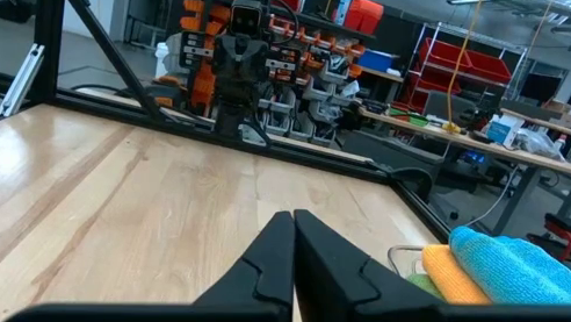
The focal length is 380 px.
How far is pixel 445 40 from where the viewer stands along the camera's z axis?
199.42 inches

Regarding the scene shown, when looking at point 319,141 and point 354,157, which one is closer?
point 354,157

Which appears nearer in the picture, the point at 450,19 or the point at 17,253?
the point at 17,253

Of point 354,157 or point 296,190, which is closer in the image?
point 296,190

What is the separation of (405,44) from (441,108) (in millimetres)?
2149

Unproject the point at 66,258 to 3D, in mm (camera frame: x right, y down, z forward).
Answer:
(-200, 89, 327)

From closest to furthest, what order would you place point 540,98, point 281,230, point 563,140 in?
point 281,230
point 563,140
point 540,98

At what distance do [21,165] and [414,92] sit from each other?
15.747ft

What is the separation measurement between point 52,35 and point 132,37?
480.3 cm

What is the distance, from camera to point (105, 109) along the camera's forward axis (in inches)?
27.77

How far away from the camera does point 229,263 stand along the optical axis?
399 millimetres

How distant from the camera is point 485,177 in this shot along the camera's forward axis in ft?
10.622

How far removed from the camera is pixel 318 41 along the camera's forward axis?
232.0 centimetres

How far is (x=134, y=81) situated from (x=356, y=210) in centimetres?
46.9

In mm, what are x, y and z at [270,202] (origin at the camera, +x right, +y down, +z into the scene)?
(-23, 64, 575)

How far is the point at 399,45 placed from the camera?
495.7cm

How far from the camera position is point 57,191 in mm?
423

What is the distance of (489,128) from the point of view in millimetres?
2902

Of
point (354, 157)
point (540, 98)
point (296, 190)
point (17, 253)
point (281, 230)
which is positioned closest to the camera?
point (281, 230)

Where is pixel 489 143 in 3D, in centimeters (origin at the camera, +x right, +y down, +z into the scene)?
(139.0, -11.9, 270.1)

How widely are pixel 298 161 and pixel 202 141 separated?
0.661 feet

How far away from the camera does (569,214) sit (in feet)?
10.999

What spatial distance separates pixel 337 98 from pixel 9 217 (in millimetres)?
2223
